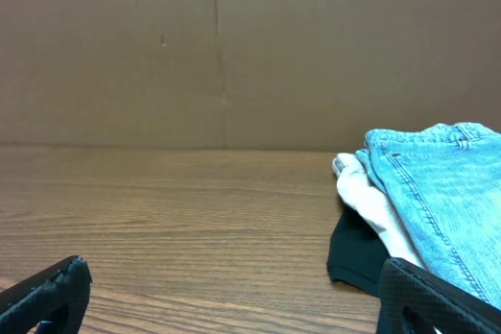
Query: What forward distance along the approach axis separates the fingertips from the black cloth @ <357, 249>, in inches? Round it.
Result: ~8 in
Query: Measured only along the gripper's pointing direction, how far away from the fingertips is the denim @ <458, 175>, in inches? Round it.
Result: ~10 in
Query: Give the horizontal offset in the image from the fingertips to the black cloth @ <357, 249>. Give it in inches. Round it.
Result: 5 in right
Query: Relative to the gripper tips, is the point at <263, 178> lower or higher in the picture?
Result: higher
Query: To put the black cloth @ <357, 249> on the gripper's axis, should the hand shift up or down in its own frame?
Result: down
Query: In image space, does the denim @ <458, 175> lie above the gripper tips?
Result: yes
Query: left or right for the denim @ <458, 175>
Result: right
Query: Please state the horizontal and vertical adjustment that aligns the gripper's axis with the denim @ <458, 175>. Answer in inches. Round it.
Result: 10 in right and 4 in down
